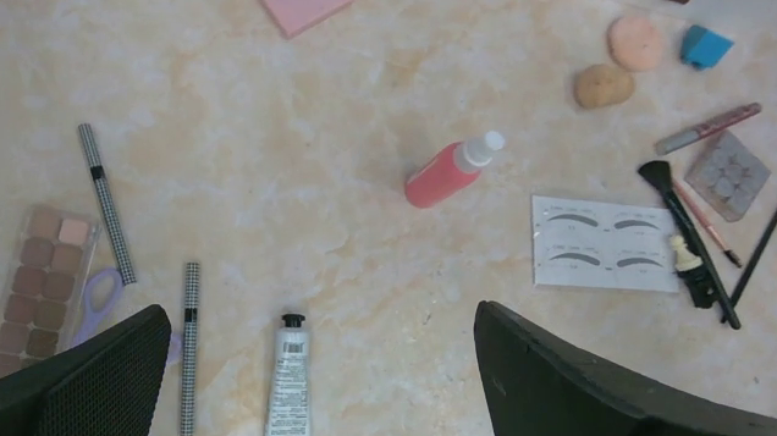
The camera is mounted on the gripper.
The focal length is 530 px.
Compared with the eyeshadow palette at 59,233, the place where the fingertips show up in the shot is lower.
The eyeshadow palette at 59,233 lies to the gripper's left.
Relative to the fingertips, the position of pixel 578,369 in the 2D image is lower.
